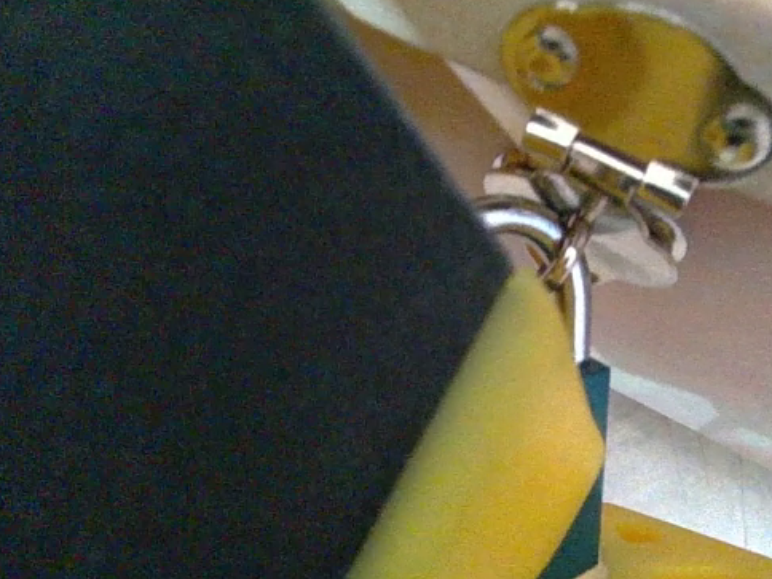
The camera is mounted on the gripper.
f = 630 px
The straight-line distance between the gripper tips and the hasp @ x=619, y=82 is 6.7 centimetres.
